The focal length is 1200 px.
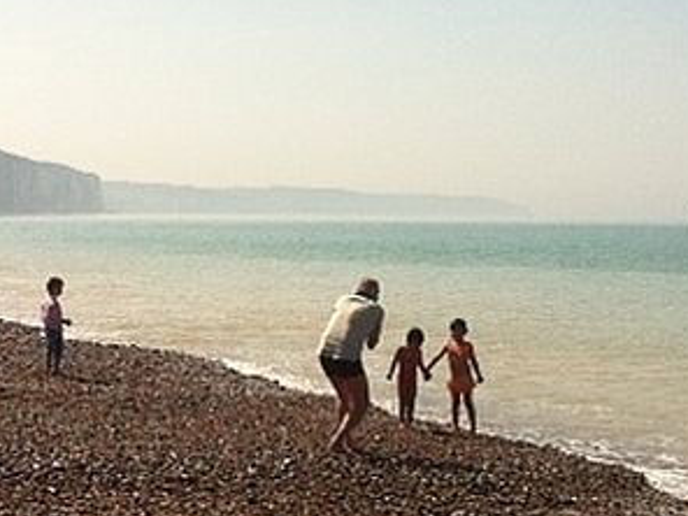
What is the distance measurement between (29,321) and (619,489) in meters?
19.2

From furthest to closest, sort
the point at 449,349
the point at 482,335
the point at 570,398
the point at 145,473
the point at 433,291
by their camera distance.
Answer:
the point at 433,291
the point at 482,335
the point at 570,398
the point at 449,349
the point at 145,473

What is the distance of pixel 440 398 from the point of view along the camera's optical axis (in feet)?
67.4

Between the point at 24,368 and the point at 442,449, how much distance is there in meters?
8.12

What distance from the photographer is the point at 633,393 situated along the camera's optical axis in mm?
22431

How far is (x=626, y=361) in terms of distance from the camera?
90.0 feet

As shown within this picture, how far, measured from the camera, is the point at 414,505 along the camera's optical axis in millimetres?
11381

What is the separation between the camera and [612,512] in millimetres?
12161

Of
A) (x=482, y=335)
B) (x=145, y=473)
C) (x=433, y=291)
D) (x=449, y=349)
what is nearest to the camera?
(x=145, y=473)

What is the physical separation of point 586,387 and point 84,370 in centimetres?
954

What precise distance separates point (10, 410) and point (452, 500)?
6.21 m

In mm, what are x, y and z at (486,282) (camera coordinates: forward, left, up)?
(60092, -7043, -1237)

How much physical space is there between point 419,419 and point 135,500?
7.64 meters

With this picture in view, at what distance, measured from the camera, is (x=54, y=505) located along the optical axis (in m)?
10.2

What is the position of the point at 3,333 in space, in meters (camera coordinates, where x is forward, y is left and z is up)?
(24.58, 7.09, -1.57)

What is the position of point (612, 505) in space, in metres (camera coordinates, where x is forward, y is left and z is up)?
(12.53, -2.78, -2.57)

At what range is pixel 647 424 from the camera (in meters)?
19.2

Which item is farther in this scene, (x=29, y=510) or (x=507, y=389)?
(x=507, y=389)

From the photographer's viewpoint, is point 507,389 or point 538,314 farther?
point 538,314

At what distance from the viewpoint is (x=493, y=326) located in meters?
35.1

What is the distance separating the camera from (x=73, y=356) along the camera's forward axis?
2182 centimetres

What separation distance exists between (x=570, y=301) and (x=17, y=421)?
35374mm

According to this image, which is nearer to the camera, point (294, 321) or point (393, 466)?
point (393, 466)
